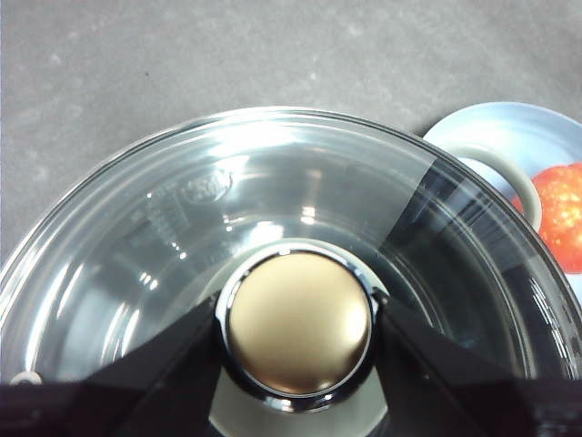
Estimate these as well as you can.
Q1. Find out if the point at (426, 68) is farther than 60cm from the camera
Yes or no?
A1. No.

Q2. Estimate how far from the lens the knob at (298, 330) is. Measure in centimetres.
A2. Approx. 10.5cm.

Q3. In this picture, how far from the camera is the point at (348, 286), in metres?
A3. Approx. 0.108m.

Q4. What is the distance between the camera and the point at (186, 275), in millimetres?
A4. Approx. 222mm.

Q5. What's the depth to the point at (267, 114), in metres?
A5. Approx. 0.211m.

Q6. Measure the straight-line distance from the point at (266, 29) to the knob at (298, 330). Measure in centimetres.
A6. Approx. 38.5cm.

